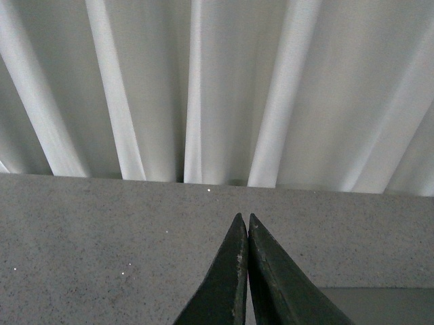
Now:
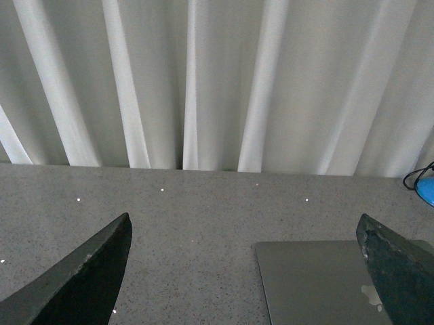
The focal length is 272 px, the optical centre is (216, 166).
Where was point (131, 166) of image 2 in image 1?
[124, 178]
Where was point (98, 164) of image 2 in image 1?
[85, 175]
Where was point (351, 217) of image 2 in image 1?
[386, 252]
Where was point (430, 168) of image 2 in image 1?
out of view
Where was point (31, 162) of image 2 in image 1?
[7, 170]
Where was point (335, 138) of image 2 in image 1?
[367, 152]
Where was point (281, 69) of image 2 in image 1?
[307, 68]
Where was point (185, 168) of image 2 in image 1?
[186, 182]
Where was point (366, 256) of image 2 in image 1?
on the gripper
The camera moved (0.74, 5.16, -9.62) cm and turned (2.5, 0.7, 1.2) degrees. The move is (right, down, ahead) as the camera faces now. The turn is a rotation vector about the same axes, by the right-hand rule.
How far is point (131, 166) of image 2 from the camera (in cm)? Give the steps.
Same point in image 1: (124, 178)
Lens distortion: small
With the camera's turn undone = (124, 178) rotated by (-2.5, -0.7, -1.2) degrees = (120, 192)
Parallax in y = 192 − 166 = 26 px
Pixels from centre = 192 − 166 = 26 px
Depth = (focal length × move down − pixels from centre × move ahead) ÷ parallax = (272 × 5.16 − 26 × (-9.62)) ÷ 26 = (1403.52 − (-250.12)) ÷ 26 = 1653.64 ÷ 26 = 63.6 cm
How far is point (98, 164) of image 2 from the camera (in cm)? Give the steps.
Same point in image 1: (85, 175)
Lens distortion: small
With the camera's turn undone = (85, 175) rotated by (-2.5, -0.7, -1.2) degrees = (81, 190)
Parallax in y = 190 − 164 = 26 px
Pixels from centre = 190 − 166 = 24 px
Depth = (focal length × move down − pixels from centre × move ahead) ÷ parallax = (272 × 5.16 − 24 × (-9.62)) ÷ 26 = (1403.52 − (-230.88)) ÷ 26 = 1634.4 ÷ 26 = 62.9 cm
